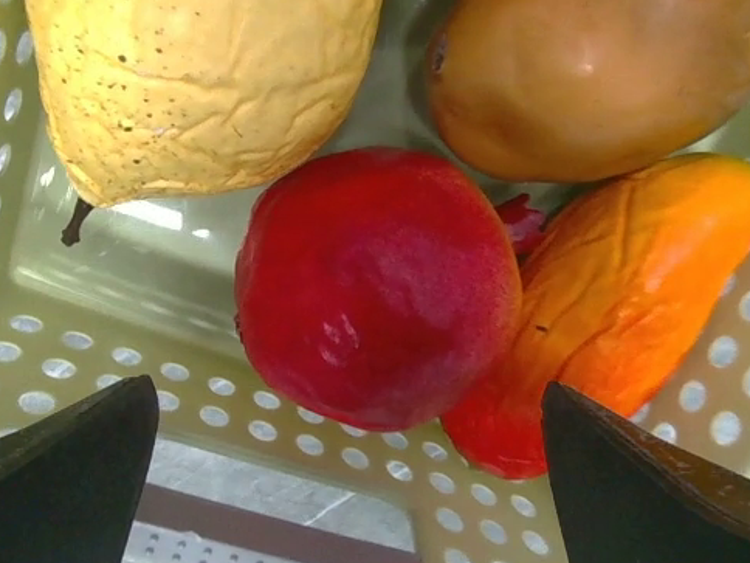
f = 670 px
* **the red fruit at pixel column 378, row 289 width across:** 0.07 m
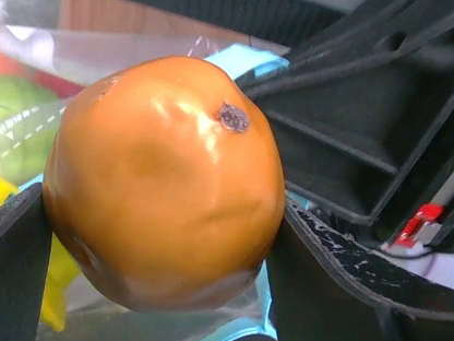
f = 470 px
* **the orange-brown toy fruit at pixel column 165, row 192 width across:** 0.06 m
